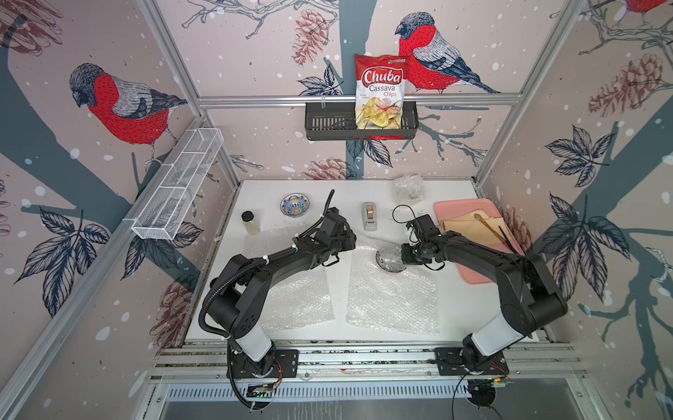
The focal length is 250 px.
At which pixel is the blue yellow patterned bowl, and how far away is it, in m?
(293, 205), 1.118 m
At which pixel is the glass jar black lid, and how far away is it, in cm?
(252, 228), 101.3 cm
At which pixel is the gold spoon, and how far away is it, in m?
(476, 215), 1.083 m
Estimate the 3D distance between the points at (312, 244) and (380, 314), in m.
0.36
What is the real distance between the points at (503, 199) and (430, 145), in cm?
39.2
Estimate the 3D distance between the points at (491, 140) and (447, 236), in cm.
66.2
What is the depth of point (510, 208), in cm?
104.1
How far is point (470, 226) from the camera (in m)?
1.05
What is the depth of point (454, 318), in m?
0.83
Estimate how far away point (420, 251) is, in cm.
78.1
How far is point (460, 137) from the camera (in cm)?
110.4
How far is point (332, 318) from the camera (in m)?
0.82
